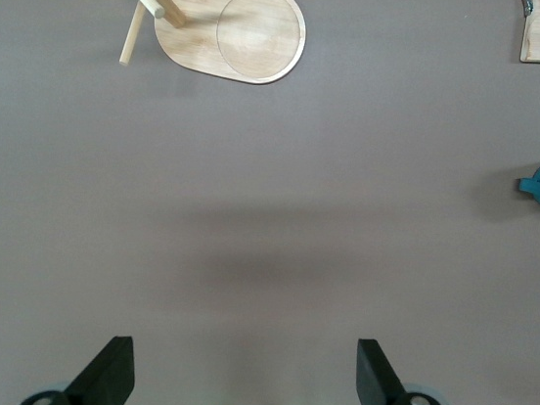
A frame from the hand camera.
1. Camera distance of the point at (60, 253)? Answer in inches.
24.8 in
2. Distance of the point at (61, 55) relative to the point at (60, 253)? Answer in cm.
31.5 cm
